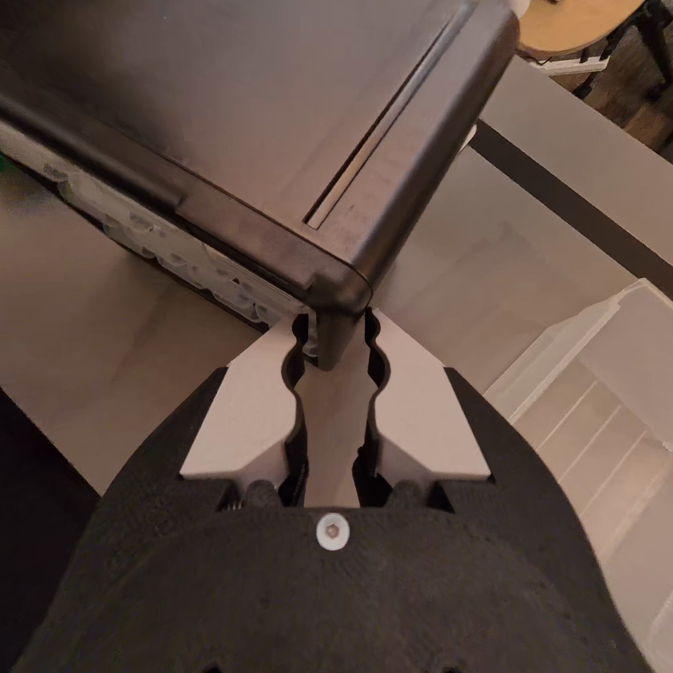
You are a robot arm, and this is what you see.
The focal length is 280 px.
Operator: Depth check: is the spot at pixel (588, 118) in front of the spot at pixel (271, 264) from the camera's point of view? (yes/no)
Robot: no
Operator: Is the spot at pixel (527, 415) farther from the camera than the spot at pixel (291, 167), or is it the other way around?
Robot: The farther one is the spot at pixel (527, 415).
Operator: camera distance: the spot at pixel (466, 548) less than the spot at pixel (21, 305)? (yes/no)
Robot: yes
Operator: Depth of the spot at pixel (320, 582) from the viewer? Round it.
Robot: Looks like 4 cm.
